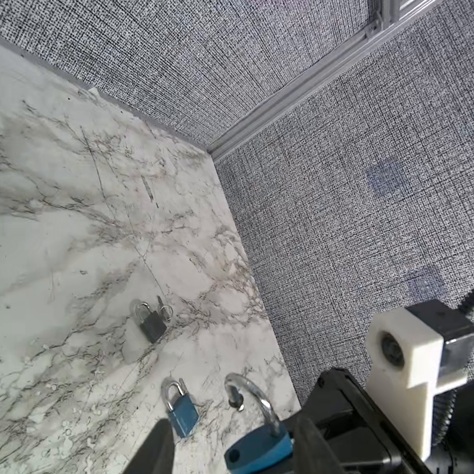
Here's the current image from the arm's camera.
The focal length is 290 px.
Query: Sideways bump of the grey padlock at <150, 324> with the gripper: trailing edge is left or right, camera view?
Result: right
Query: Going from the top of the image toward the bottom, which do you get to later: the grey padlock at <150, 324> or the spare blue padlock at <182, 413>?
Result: the spare blue padlock
